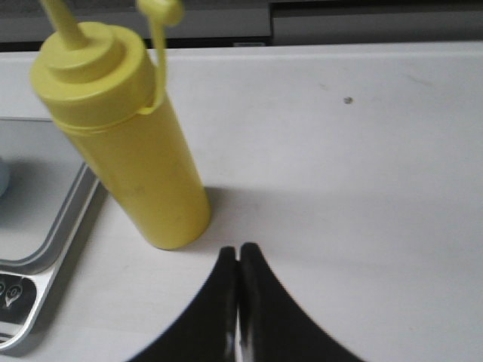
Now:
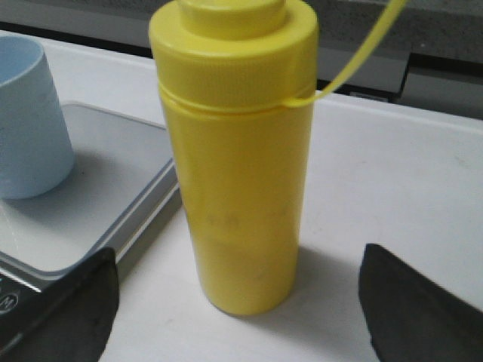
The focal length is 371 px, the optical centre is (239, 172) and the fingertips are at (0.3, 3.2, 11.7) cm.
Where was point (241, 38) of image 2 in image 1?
[94, 78]
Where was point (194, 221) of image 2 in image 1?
[116, 196]
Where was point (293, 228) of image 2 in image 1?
[191, 179]
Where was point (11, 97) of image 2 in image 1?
out of view
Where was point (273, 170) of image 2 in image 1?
[153, 152]
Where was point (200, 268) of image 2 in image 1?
[135, 225]
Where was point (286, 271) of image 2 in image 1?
[198, 209]
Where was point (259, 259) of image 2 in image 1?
[171, 208]
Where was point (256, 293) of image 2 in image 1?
[181, 230]
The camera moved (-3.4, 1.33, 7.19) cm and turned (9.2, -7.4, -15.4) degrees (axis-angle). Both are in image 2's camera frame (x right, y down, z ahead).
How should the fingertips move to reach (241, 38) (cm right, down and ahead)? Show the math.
Same point in image 1: (94, 78)
Lens distortion: small
Corrected for the turn = (94, 78) rotated by (-9.2, 7.4, 15.4) degrees = (170, 115)
Disparity in y = 115 - 38 = 77 px
Pixels from centre = 115 - 172 = -57 px
Depth = (focal length * move down - pixels from centre * move ahead) / disparity = (371 * 1.33 - (-57) * 7.19) / 77 = (493.43 - (-409.83)) / 77 = 903.26 / 77 = 11.7 cm
Right of the camera = (x - centre x) * depth / focal length = (241 - 239) * 11.7 / 371 = 0.1 cm
Down from the camera = (y - centre y) * depth / focal length = (38 - 172) * 11.7 / 371 = -4.2 cm
Offset = (right, down, depth) - fingertips = (0.1, -4.2, 11.7) - (0.3, 3.2, 11.7) = (-0.2, -7.4, 0.0) cm
Would closing now pinch that exact spot? no
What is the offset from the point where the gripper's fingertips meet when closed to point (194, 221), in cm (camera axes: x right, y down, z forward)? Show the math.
Same point in image 1: (116, 196)
Lens distortion: small
Corrected for the turn = (116, 196) rotated by (-9.2, 7.4, 15.4) degrees = (156, 227)
Disparity in x = 156 - 194 = -38 px
Pixels from centre = 156 - 239 = -83 px
Depth = (focal length * move right - pixels from centre * move ahead) / disparity = (371 * (-3.4) - (-83) * 7.19) / (-38) = (-1261.4 - (-596.77)) / (-38) = -664.63 / (-38) = 17.5 cm
Right of the camera = (x - centre x) * depth / focal length = (194 - 239) * 17.5 / 371 = -2.1 cm
Down from the camera = (y - centre y) * depth / focal length = (221 - 172) * 17.5 / 371 = 2.3 cm
Offset = (right, down, depth) - fingertips = (-2.1, 2.3, 17.5) - (0.3, 3.2, 11.7) = (-2.4, -0.9, 5.8) cm
Would closing now pinch that exact spot? no
